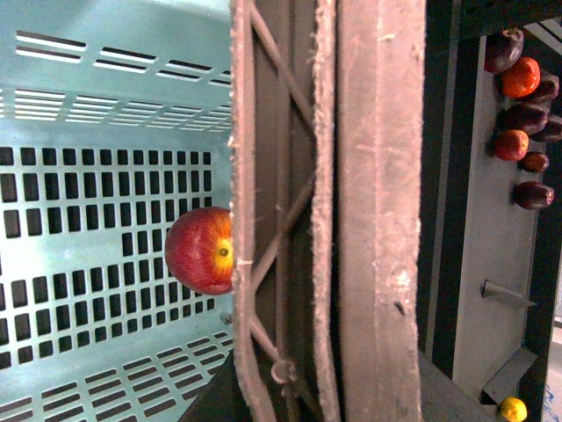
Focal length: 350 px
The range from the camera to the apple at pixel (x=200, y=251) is 286 mm.
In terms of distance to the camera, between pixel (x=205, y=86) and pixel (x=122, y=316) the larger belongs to pixel (x=122, y=316).
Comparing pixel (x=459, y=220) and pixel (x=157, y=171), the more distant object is pixel (x=459, y=220).
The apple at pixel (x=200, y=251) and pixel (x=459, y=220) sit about 514 mm from each other.
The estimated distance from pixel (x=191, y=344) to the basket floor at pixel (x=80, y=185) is 173 mm.
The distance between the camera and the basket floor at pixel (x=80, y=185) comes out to 278 mm.
